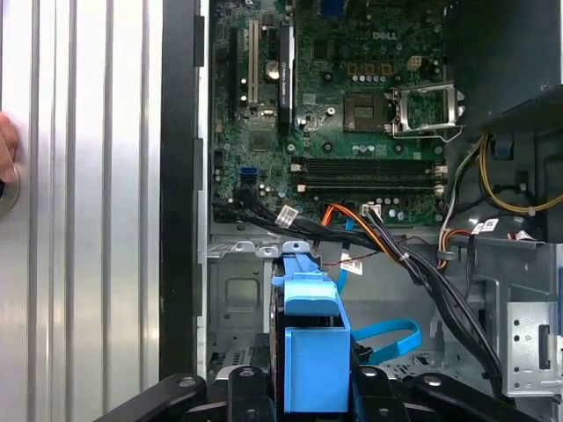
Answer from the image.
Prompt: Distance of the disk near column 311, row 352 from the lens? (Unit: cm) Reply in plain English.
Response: About 10.7 cm.

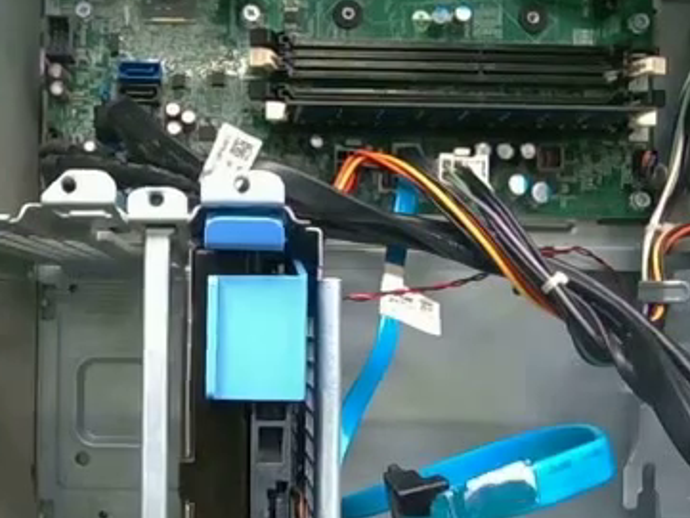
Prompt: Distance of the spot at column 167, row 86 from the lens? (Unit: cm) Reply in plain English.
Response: About 29.7 cm.

